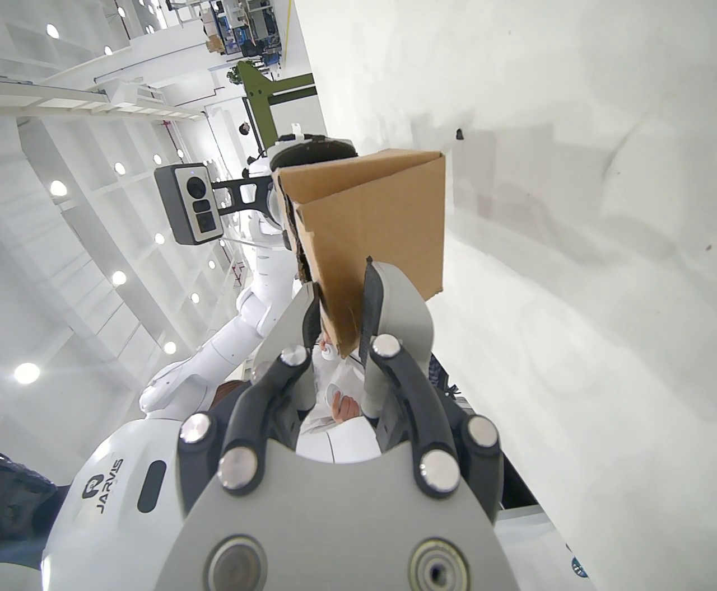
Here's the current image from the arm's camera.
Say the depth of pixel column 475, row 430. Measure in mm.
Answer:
roughly 66 millimetres
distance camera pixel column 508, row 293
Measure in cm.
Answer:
roughly 18.4 centimetres
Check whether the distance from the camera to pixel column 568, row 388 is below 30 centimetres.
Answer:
yes
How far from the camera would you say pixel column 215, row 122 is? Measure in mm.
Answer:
roughly 5606 millimetres
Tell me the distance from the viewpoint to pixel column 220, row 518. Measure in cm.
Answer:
roughly 4.4 centimetres
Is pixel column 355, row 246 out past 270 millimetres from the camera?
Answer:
no
